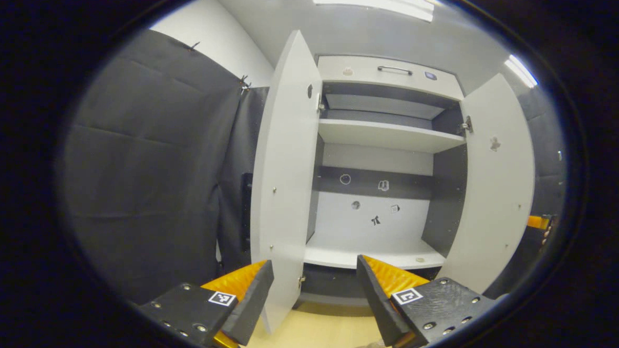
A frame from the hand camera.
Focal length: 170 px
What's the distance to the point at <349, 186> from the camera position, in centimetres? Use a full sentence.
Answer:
Along the camera's viewing axis, the point at <349, 186> is 70.5 cm out.
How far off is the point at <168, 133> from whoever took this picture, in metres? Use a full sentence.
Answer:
The distance from the camera to the point at <168, 133> is 0.623 m.
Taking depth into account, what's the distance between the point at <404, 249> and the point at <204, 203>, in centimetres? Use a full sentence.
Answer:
The straight-line distance between the point at <404, 249> and the point at <204, 203> is 108.9 cm.
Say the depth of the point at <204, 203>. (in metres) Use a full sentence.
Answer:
The distance between the lens and the point at <204, 203> is 0.876 m.
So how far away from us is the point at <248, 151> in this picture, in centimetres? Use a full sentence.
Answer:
The point at <248, 151> lies at roughly 101.2 cm from the camera.
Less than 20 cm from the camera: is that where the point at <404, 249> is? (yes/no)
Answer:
no
